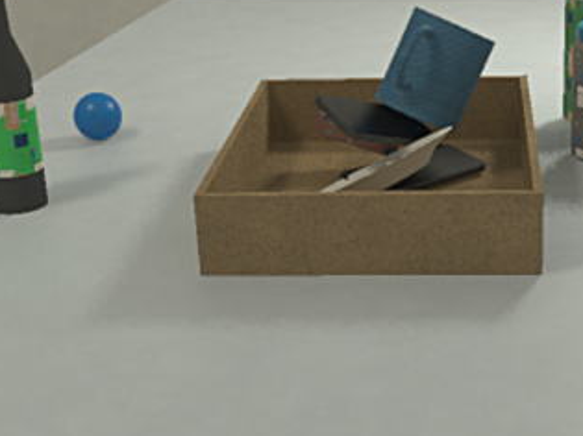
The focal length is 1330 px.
From where this photo was taken, how far away is the plate at [393, 169]? Give it in m.
1.21

I want to know how far the mug at [434, 71] is from the camera. Give it in m.
1.33

What depth does the camera see the ball at [97, 115] at? Give it in m.
1.56

Looking at this photo, what's the depth of the spot at pixel [215, 233]? Give it in m.
1.17

Tell me the distance between the ball at [97, 115] and the mug at [434, 71]. Give it in m.
0.44

How far do you reckon the plate at [393, 169] is from the spot at pixel [498, 196]? Give it in m.
0.12

